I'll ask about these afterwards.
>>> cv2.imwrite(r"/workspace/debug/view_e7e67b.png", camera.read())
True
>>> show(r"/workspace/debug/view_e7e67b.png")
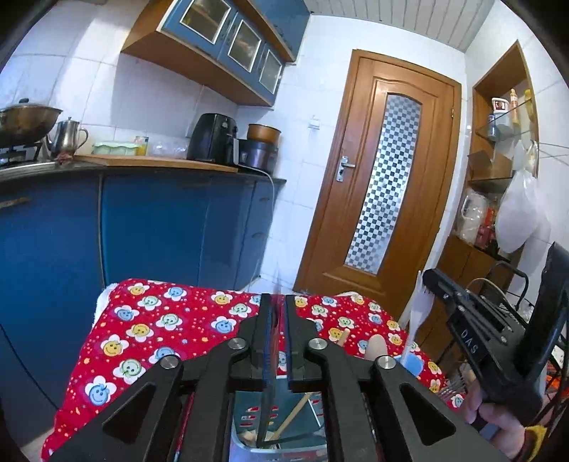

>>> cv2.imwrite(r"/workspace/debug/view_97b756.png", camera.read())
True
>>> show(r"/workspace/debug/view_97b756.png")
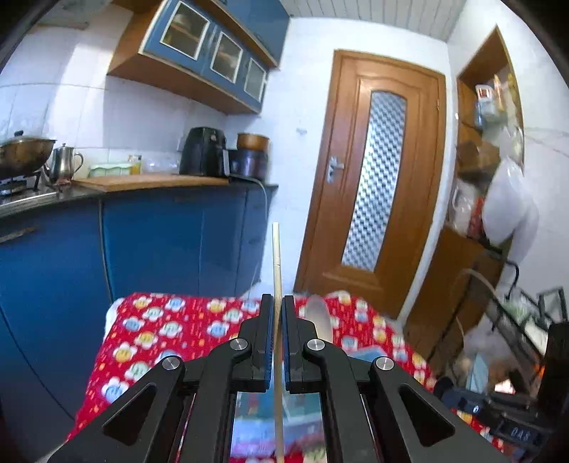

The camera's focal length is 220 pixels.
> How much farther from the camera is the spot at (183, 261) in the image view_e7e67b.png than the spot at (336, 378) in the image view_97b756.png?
74.8 cm
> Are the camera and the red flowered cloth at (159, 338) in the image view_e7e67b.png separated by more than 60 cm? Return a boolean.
false
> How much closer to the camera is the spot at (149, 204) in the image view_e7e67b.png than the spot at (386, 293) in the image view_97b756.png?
89.3 cm
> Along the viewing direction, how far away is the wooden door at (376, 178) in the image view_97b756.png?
132.3 cm
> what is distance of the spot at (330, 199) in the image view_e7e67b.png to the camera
143.1 cm
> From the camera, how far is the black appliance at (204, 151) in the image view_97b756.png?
104.2 cm
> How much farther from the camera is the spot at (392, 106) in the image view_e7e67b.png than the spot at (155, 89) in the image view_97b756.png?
29.1 cm
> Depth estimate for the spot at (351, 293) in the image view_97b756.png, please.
155.5 cm
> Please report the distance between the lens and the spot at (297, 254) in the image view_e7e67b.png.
160.5 cm
